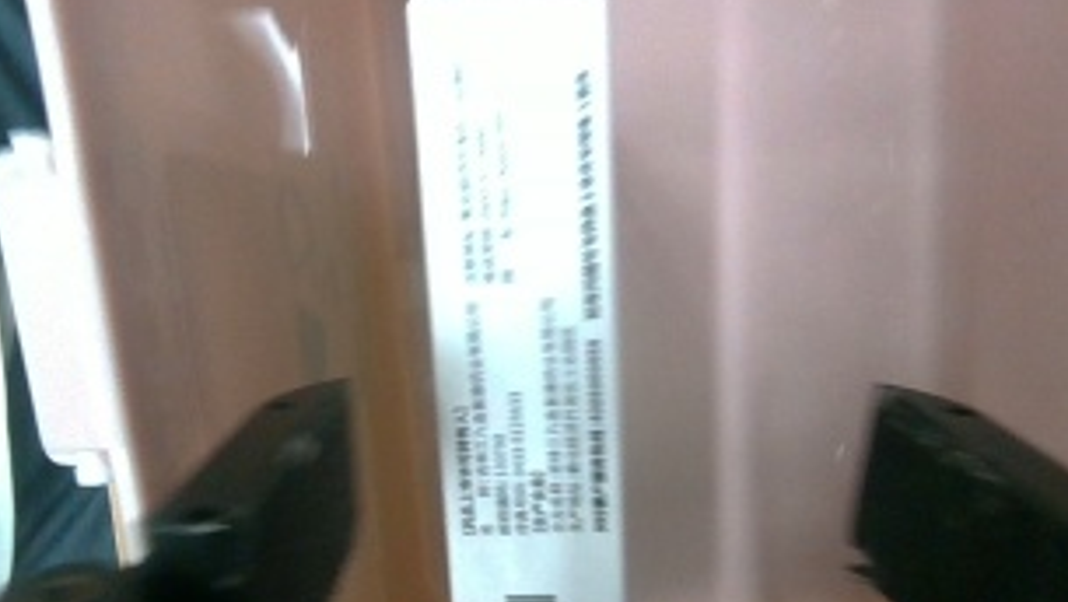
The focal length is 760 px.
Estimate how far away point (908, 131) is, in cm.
18.8
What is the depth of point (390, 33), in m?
0.190
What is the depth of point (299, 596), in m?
0.078
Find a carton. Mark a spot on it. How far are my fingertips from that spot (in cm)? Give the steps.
Where the fingertips would meet: pixel (590, 457), depth ≈ 11.2 cm
Carton: pixel (537, 379), depth ≈ 11.6 cm
Forward = object depth - fingertip depth = 11.6 - 11.2 = 0.4 cm
Right of the fingertips ≈ -0.8 cm
Down from the fingertips ≈ -1.1 cm
Distance = √(forward² + right² + down²) = √(0.4² + (-0.8)² + (-1.1)²) = 1.4 cm
